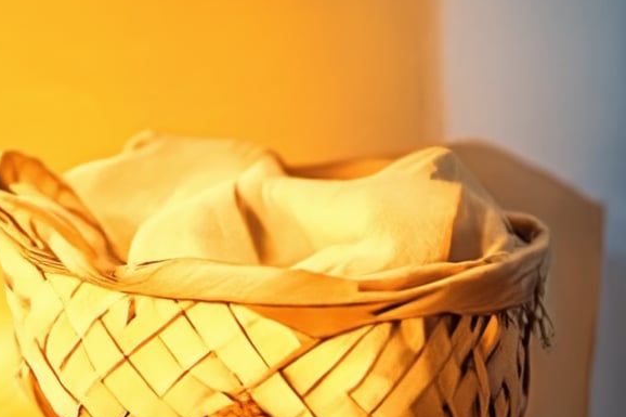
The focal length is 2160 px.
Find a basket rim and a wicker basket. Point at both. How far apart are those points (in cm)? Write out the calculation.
Basket rim: pixel (263, 282), depth ≈ 132.9 cm
Wicker basket: pixel (265, 374), depth ≈ 134.5 cm
Gap across the image ≈ 5.8 cm
Depth gap = 134.5 - 132.9 = 1.6 cm
Distance = √(gap across the image² + depth gap²) = √(5.8² + 1.6²) = 6.0 cm
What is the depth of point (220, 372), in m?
1.355
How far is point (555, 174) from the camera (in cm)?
184.5
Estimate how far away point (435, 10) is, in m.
1.843
